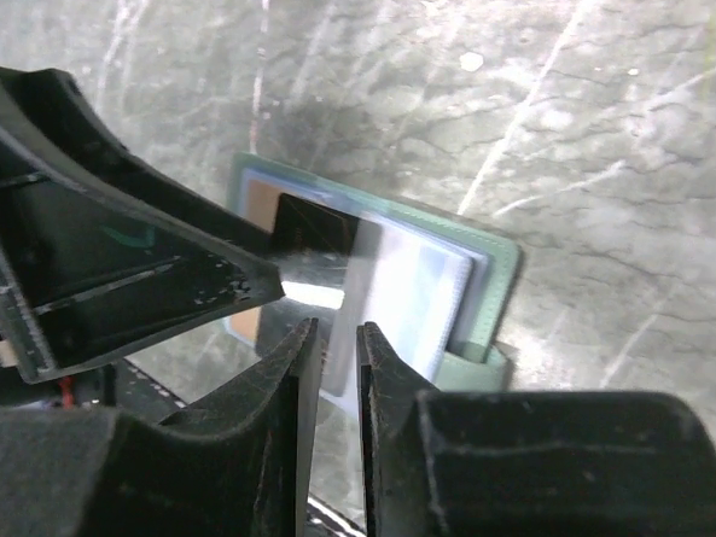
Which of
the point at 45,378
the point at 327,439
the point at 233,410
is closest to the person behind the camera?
the point at 233,410

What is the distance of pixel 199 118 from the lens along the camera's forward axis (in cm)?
27.8

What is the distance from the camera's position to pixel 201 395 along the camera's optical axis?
1.024 ft

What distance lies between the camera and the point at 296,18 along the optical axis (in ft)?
0.741

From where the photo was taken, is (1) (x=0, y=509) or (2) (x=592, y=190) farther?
(2) (x=592, y=190)

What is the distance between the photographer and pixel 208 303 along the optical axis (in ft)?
0.572

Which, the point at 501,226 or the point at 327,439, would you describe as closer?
the point at 501,226

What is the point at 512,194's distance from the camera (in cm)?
17.5

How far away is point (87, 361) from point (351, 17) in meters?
0.174

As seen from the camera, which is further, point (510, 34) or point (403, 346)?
point (403, 346)

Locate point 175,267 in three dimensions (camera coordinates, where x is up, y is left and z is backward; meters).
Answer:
(0.000, 0.065, -0.168)

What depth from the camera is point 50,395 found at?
408mm

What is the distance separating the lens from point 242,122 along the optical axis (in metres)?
0.257

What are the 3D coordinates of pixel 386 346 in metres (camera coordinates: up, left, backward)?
(-0.020, -0.007, -0.118)

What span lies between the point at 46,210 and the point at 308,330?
0.090m

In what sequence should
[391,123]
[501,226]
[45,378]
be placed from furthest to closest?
1. [391,123]
2. [501,226]
3. [45,378]

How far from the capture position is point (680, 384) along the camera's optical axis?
5.88 inches

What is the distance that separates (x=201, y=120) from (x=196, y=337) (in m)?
0.136

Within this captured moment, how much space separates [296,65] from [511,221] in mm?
130

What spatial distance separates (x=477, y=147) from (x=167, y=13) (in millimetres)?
221

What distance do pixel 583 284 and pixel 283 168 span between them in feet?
0.496

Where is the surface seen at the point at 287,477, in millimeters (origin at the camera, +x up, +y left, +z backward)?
(-39, 13, -87)

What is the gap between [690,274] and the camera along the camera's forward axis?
5.70 inches
